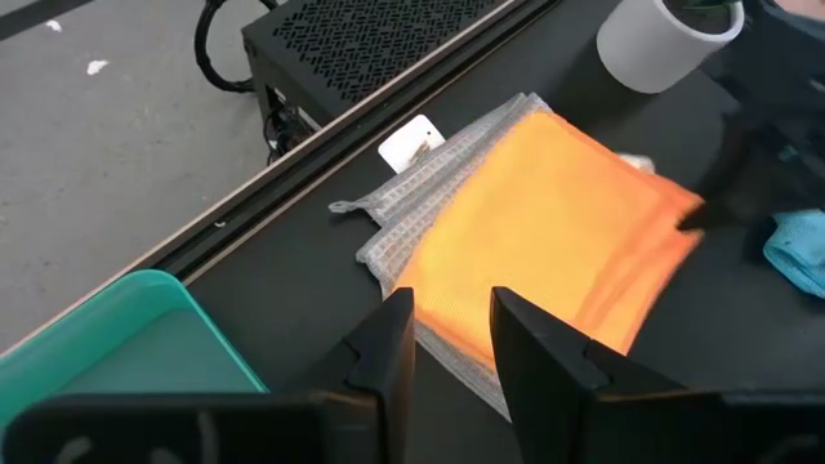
Should a rope on the cloth located at (794,245) be pulled rightwards to centre it in the frame?
A) no
B) yes

A)

Which side of the image centre is crowded by the orange towel located at (554,230), right or left?
A) left
B) right

B)

Would cropping away the right half of the photo leave the part of the cloth located at (794,245) in it?
A) no
B) yes

A)

